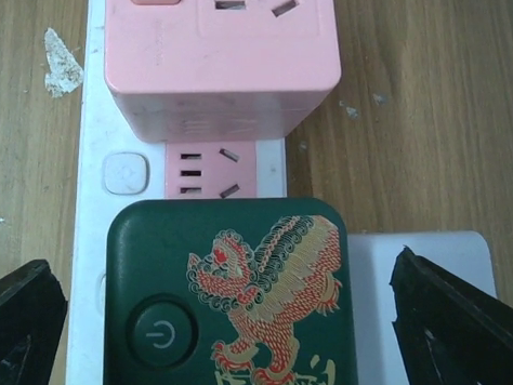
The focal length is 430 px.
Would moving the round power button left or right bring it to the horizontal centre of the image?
right
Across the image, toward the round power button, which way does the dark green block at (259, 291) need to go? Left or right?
left
